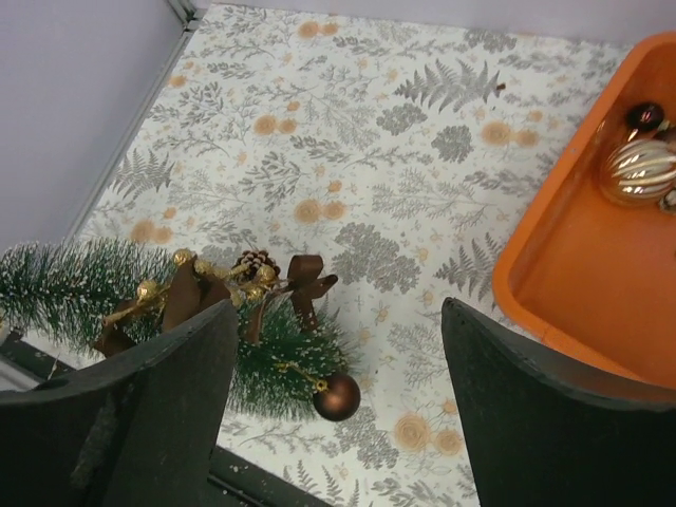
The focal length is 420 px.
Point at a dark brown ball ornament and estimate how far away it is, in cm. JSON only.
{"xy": [336, 400], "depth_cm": 38.5}
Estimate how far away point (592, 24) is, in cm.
57.1
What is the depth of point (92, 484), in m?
0.07
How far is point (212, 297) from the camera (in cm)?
26.4
